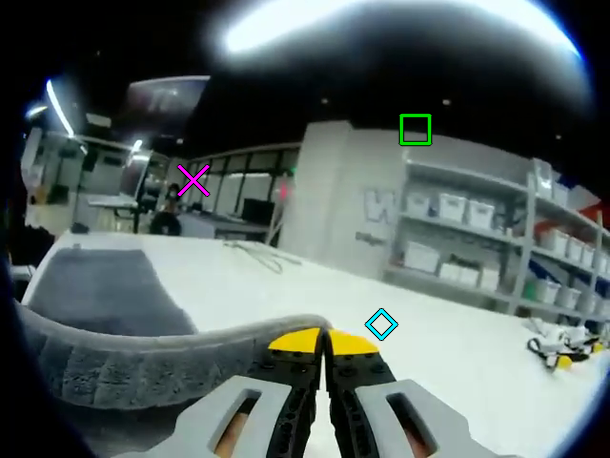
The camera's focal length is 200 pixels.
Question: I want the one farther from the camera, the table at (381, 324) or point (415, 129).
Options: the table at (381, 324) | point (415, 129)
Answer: point (415, 129)

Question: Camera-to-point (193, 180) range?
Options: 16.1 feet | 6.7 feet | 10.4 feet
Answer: 16.1 feet

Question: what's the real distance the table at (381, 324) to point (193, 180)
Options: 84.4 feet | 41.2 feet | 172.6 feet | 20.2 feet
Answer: 20.2 feet

